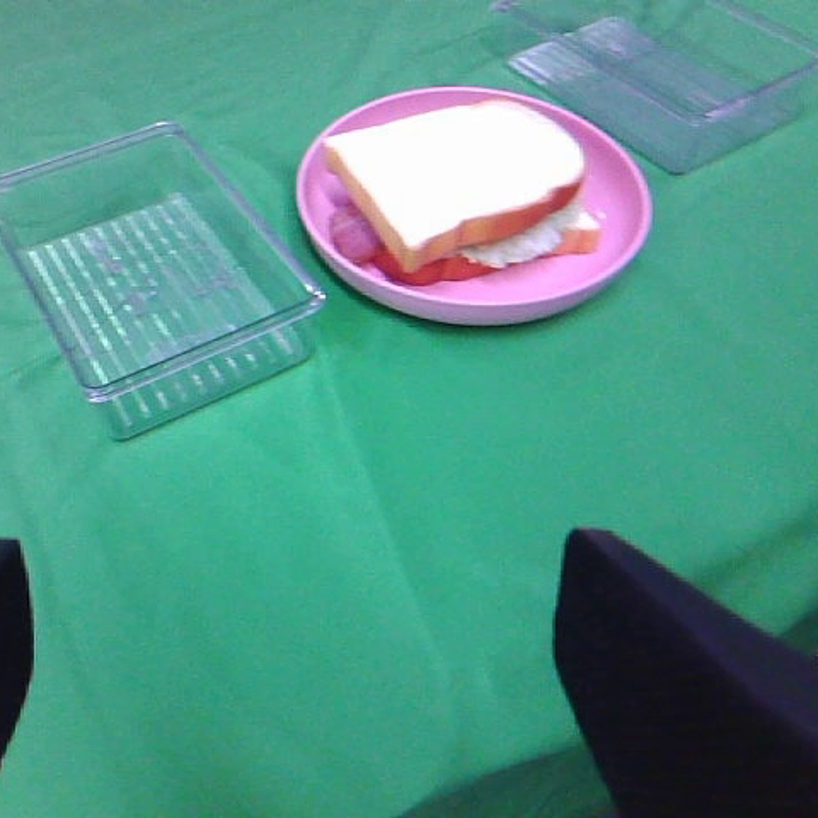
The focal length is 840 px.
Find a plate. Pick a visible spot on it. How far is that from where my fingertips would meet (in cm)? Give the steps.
Where the fingertips would meet: at (288, 593), depth ≈ 12.1 cm
Plate: at (529, 290), depth ≈ 49.4 cm
Ahead = object depth - fingertip depth = 49.4 - 12.1 = 37.3 cm
Right of the fingertips ≈ 14.1 cm
Down from the fingertips ≈ -8.0 cm
Straight-line distance = sqrt(ahead^2 + right^2 + down^2) = sqrt(37.3^2 + 14.1^2 + (-8.0)^2) = 40.7 cm
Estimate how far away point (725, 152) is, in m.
0.576
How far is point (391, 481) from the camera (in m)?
0.419
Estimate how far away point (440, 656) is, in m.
0.361
